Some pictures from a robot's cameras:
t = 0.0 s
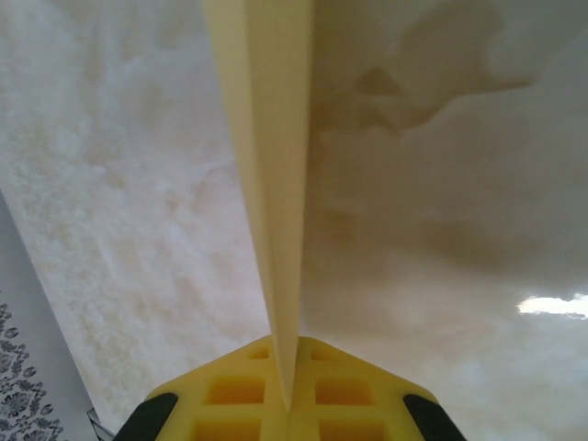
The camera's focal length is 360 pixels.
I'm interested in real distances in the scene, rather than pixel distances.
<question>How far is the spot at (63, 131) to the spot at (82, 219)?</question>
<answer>71 millimetres.</answer>
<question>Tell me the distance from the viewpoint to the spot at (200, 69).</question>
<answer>152 millimetres.</answer>
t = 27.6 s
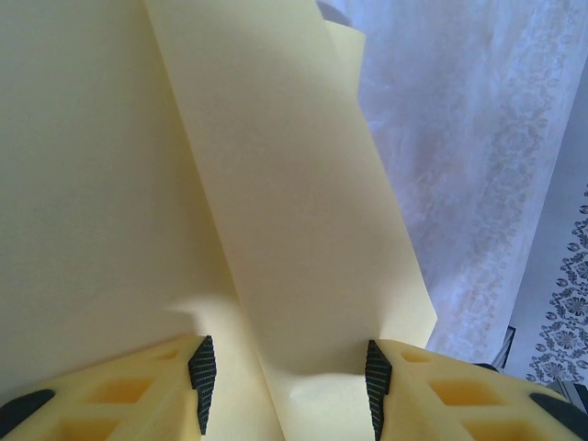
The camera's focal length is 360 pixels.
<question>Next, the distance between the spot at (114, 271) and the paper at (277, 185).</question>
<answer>42 millimetres.</answer>
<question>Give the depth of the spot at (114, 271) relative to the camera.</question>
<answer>73 millimetres.</answer>
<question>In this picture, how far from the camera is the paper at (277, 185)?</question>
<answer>91 millimetres.</answer>
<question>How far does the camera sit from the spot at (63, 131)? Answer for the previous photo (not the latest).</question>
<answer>263 millimetres.</answer>
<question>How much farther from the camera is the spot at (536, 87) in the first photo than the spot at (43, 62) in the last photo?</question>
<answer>28 millimetres.</answer>
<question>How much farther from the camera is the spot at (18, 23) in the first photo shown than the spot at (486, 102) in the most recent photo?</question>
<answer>36 millimetres.</answer>
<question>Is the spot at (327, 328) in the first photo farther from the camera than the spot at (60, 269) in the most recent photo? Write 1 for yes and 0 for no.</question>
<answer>1</answer>
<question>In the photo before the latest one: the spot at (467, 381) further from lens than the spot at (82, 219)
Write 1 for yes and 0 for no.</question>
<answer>0</answer>
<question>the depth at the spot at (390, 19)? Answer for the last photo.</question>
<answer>122 millimetres.</answer>
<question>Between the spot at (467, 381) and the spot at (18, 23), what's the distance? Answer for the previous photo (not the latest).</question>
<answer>342 millimetres.</answer>
